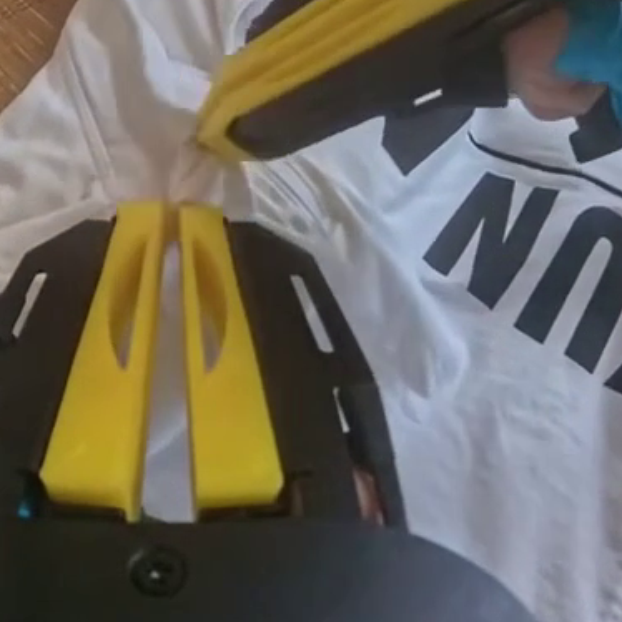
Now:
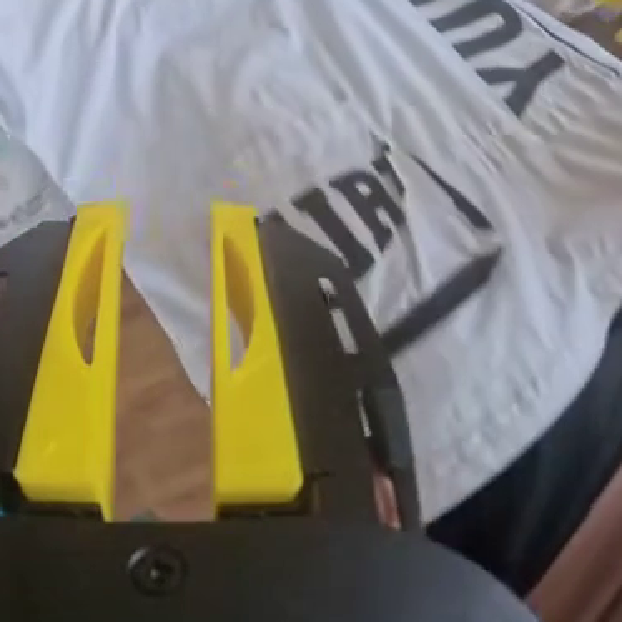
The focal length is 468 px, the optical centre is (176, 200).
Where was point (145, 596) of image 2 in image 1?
on the gripper
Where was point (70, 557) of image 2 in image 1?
on the gripper
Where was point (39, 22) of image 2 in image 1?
out of view
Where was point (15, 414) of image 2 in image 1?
on the gripper
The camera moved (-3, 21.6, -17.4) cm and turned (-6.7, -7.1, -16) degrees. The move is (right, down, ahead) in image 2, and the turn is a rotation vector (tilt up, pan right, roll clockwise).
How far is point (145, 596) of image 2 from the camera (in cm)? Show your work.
Match in image 1: it moves with the camera, so can't triangulate
Depth by eye ≈ 4.3 cm
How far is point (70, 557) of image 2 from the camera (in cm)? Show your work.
Match in image 1: it moves with the camera, so can't triangulate
Depth by eye ≈ 4.6 cm
